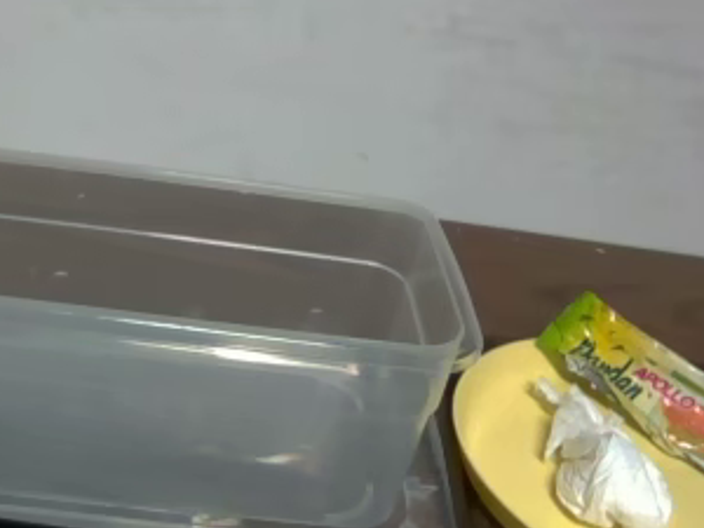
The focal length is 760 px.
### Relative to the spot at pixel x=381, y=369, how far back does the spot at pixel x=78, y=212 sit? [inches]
approximately 4.0 in

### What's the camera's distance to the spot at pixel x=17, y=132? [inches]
approximately 22.8 in

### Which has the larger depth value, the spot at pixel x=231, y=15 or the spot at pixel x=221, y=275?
the spot at pixel x=231, y=15

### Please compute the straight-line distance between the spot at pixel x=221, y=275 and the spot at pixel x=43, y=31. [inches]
approximately 11.5 in

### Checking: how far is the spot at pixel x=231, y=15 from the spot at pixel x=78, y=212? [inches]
approximately 9.4 in

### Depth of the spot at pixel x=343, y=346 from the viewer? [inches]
approximately 10.3 in

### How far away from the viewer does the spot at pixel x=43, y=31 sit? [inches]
approximately 21.6 in

